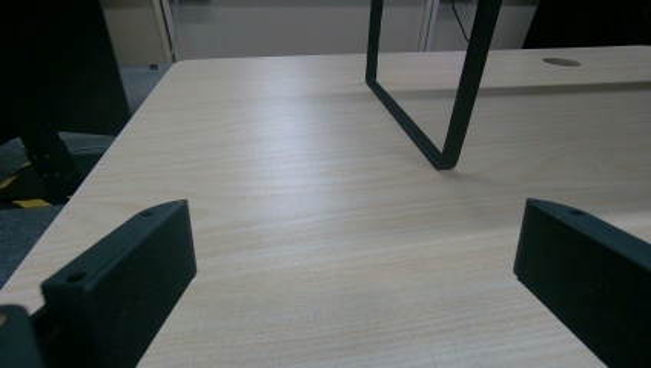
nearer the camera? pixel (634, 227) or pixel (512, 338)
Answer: pixel (512, 338)
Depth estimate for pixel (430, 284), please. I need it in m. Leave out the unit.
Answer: 0.168
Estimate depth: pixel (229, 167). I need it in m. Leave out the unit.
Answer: 0.256
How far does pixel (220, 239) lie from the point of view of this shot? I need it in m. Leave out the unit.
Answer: 0.192
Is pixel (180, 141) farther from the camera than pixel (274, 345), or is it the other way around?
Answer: pixel (180, 141)
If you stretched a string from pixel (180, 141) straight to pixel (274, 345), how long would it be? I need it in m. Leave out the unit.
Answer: 0.210
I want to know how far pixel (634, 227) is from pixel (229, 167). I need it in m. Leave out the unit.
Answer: 0.273
